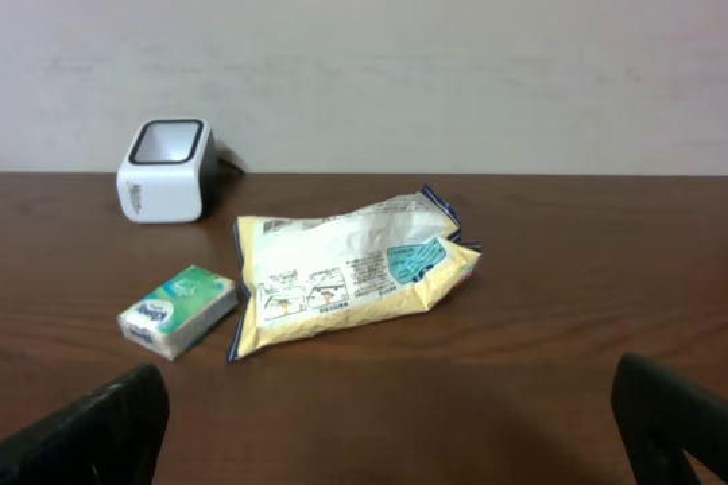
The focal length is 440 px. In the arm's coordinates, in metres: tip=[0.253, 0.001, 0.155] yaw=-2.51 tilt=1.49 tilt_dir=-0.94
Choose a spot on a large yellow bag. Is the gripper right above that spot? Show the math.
Large yellow bag: pixel (356, 268)
Going straight down, the gripper lands: below the picture
Gap right in the picture ≈ -0.020 m
Gap up in the picture ≈ 0.213 m
Picture right, in the arm's axes = (cos(yaw), sin(yaw)) = (cos(-2.51), sin(-2.51)) = (-0.807, -0.590)
Picture up, in the arm's axes = (-sin(yaw), cos(yaw)) = (0.590, -0.807)
Move = gap right × picture right + gap up × picture up = -0.020 × (-0.807, -0.590) + 0.213 × (0.590, -0.807) = (0.142, -0.160) m
New position = tip + move = (0.253, 0.001) + (0.142, -0.160) = (0.395, -0.159) m
Length of the move = √(0.142² + (-0.160)²) = 0.214 m
Lined up (within 0.02 m)? 0.214 ≥ 0.02, so no
